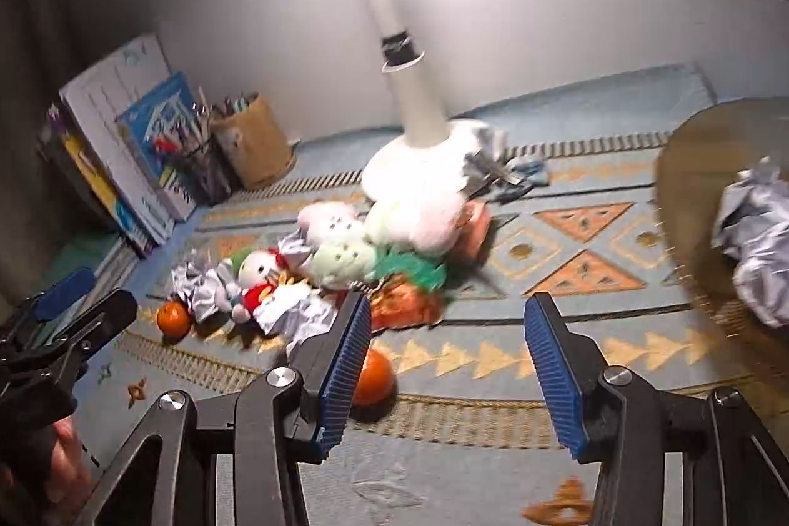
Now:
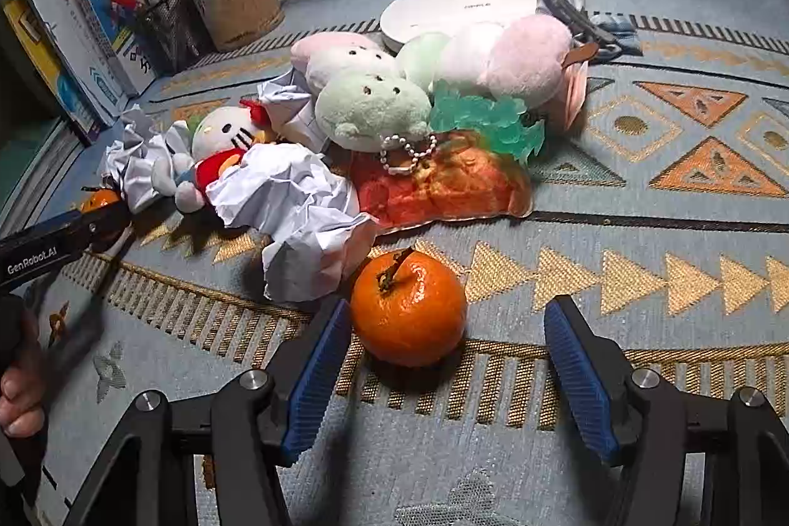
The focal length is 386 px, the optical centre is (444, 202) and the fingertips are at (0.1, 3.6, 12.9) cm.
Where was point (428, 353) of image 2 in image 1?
[369, 397]
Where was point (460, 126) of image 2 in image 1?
[395, 272]
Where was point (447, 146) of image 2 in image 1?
[389, 284]
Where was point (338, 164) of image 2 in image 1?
[328, 295]
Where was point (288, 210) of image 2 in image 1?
[299, 325]
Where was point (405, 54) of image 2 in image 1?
[370, 217]
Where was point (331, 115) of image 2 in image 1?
[319, 272]
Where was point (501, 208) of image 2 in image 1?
[421, 319]
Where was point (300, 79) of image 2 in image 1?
[304, 237]
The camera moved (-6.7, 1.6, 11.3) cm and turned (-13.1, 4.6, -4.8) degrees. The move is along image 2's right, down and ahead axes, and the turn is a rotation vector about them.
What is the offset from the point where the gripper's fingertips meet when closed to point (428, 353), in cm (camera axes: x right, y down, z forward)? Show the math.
Match in image 1: (369, 397)
Lens distortion: too large to triangulate
Depth ~ 11.7 cm
Right of the camera ~ -0.5 cm
Down from the camera ~ 4.9 cm
Offset = (right, down, depth) - fingertips = (-0.5, 4.9, 11.7) - (0.1, 3.6, 12.9) = (-0.6, 1.3, -1.2) cm
Between the fingers? yes
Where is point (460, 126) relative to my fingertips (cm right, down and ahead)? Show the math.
Match in image 1: (395, 272)
Lens distortion: small
With the camera's turn undone = (395, 272) rotated by (13.1, -4.6, 4.8) degrees = (362, 178)
Disparity in x = 362 - 460 = -98 px
Pixels from centre = 362 - 444 = -82 px
Depth = (focal length * move right - pixels from centre * move ahead) / disparity = (386 * (-6.7) - (-82) * 11.3) / (-98) = (-2586.2 - (-926.6)) / (-98) = -1659.6 / (-98) = 16.9 cm
Right of the camera = (x - centre x) * depth / focal length = (460 - 444) * 16.9 / 386 = 0.7 cm
Down from the camera = (y - centre y) * depth / focal length = (126 - 202) * 16.9 / 386 = -3.3 cm
Offset = (right, down, depth) - fingertips = (0.7, -3.3, 16.9) - (0.1, 3.6, 12.9) = (0.6, -6.9, 4.0) cm
Between the fingers? no
